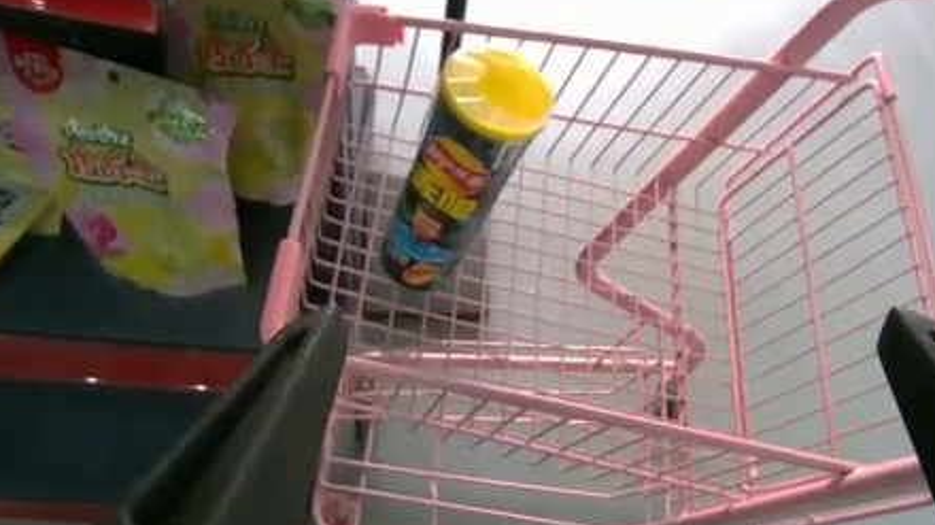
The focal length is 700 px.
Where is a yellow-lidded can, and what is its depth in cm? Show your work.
Location: (496, 98)
Edge pixels: (417, 153), (505, 184)
Size in the image = √((505 - 417)² + (184 - 153)²) = 93 px
Real size ≈ 6.1 cm
Depth = focal length × real size / size in the image = 700 × 6.1 / 93 = 45.9 cm
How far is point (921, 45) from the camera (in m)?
2.021
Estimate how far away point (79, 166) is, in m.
0.524
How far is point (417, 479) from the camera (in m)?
1.108
